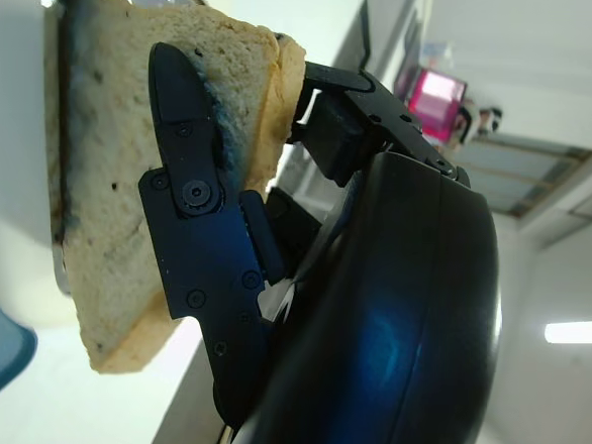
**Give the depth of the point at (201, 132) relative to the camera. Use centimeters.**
Roughly 7.8 centimeters

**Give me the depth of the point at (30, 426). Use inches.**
Roughly 12.0 inches

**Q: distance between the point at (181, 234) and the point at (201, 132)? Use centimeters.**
Roughly 2.7 centimeters

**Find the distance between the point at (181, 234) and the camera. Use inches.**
Roughly 2.9 inches

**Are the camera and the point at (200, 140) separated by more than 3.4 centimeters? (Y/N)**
Y

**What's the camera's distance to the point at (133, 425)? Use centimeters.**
Roughly 47.0 centimeters

